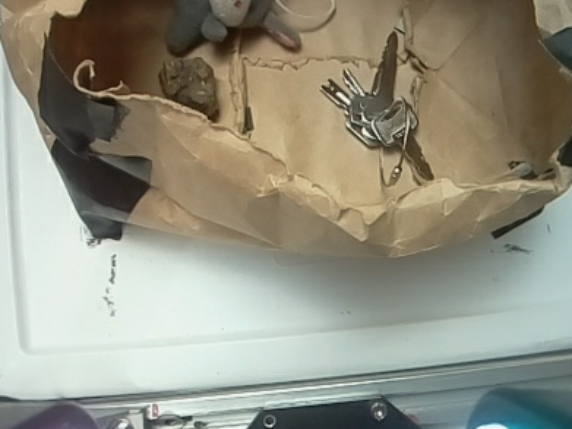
What distance separates pixel 360,292 from the camera?
about 27.8 cm
What depth does the camera see pixel 432,53 at?
about 30.2 cm
what depth is the keys at 376,110 at
about 29.6 cm
Report the depth value at pixel 297,292.
about 27.8 cm
Can you tell how far pixel 57,195 is from the camera?
about 28.8 cm
